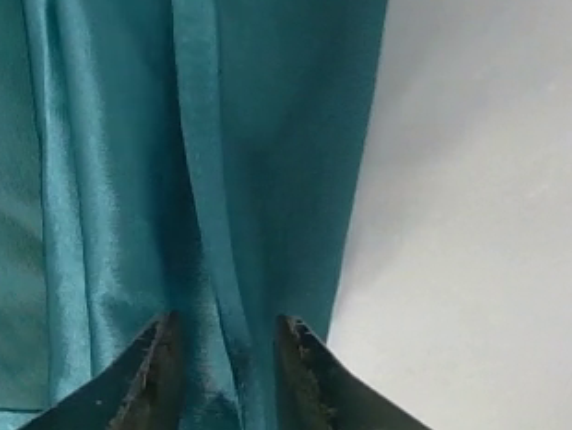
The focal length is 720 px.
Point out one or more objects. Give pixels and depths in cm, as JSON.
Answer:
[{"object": "cloth", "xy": [168, 76], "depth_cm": 15.1}]

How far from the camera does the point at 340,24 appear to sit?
155mm

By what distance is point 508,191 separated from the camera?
0.580ft

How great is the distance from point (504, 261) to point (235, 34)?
0.090m

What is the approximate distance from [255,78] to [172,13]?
0.071 ft

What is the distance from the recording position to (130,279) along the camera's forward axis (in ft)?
0.527

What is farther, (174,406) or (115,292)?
(115,292)

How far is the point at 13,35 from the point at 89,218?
45 millimetres

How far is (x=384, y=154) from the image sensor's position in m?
0.176

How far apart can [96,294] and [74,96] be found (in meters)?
0.045

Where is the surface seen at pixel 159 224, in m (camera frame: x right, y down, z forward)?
(-0.029, 0.002, 0.159)

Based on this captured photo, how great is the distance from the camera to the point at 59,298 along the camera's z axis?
17.5 cm

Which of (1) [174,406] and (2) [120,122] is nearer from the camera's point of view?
(1) [174,406]

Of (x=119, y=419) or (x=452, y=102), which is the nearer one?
(x=119, y=419)

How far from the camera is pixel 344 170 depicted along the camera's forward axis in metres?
0.171

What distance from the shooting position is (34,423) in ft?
0.278

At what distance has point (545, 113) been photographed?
6.60 inches

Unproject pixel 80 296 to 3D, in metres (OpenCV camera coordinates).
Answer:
(-0.050, 0.019, 0.171)
